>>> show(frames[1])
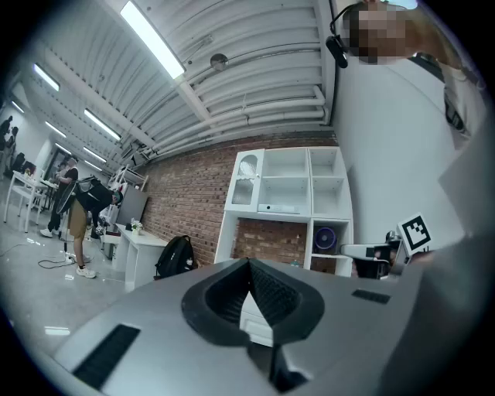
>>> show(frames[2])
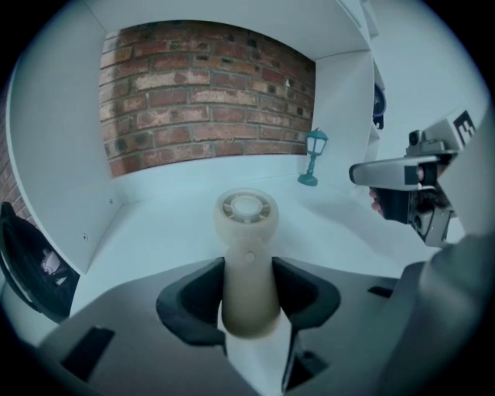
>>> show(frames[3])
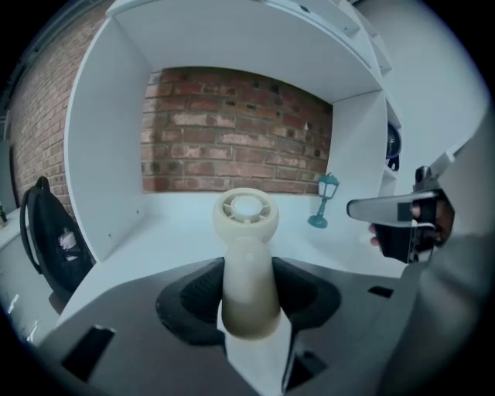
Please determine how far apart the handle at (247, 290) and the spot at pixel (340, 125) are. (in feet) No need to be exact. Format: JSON {"value_ft": 2}
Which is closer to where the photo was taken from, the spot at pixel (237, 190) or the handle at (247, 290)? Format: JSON {"value": "handle at (247, 290)"}
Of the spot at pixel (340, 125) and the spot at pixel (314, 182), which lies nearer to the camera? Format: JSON {"value": "spot at pixel (340, 125)"}
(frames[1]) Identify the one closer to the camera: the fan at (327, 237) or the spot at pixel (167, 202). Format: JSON {"value": "fan at (327, 237)"}
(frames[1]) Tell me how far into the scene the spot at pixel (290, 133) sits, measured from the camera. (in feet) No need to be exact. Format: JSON {"value_ft": 5}
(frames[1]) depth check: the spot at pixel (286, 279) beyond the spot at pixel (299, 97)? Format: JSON {"value": false}
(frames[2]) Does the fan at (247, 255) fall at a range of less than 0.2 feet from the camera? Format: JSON {"value": false}
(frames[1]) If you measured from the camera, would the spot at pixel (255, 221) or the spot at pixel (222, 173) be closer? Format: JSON {"value": "spot at pixel (255, 221)"}
